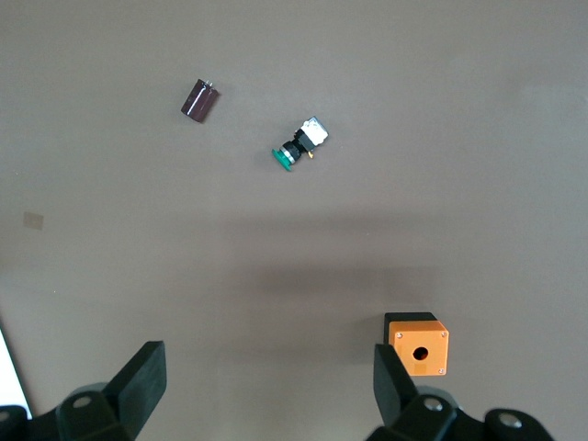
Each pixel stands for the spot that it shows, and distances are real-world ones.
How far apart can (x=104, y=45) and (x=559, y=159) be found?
67.2 cm

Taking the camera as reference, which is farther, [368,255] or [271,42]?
[368,255]

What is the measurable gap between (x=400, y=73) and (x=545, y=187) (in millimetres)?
275

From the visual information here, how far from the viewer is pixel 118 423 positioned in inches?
4.24

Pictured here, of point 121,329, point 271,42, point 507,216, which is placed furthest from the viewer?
point 121,329

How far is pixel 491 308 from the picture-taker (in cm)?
55.7

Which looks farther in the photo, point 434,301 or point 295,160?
point 434,301

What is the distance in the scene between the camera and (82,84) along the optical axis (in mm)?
502

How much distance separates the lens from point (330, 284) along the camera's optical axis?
552 mm

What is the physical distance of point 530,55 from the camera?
0.489 m

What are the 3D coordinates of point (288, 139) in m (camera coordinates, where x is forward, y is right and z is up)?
(0.512, -0.011, 0.119)

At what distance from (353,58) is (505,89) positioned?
0.723 ft

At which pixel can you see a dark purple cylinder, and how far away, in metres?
(199, 99), 0.481 metres

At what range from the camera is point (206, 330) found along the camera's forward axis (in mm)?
568

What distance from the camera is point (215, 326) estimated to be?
1.860 ft

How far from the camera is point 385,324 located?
0.564 metres

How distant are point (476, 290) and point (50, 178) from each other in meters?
0.672

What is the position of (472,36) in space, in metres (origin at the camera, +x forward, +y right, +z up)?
(0.485, 0.243, 0.256)

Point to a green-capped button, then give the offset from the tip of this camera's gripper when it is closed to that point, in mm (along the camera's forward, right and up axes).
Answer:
[296,146], offset (330, 11, 164)
